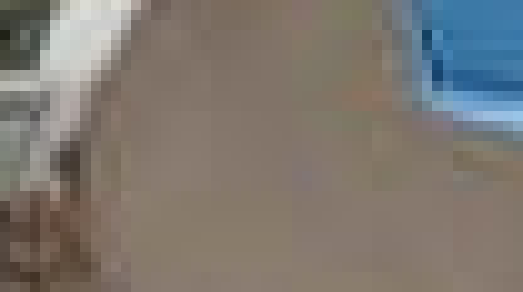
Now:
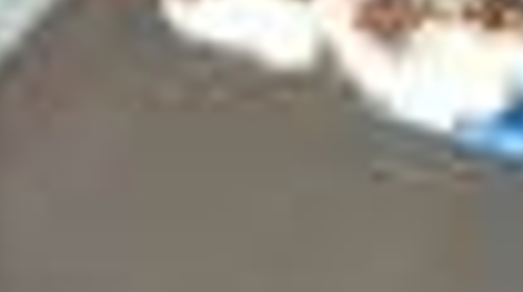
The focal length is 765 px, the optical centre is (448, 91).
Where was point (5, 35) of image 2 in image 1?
[93, 57]
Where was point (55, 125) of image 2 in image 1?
[158, 140]
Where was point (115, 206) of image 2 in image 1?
[226, 214]
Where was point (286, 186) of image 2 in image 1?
[386, 178]
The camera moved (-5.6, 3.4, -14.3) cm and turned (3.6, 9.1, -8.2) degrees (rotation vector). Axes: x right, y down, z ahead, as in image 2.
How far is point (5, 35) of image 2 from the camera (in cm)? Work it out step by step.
Same point in image 1: (93, 57)
Lens distortion: too large to triangulate
Estimated depth ≈ 287.1 cm
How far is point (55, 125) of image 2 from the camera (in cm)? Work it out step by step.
Same point in image 1: (158, 140)
Lens distortion: too large to triangulate
Estimated depth ≈ 268.6 cm
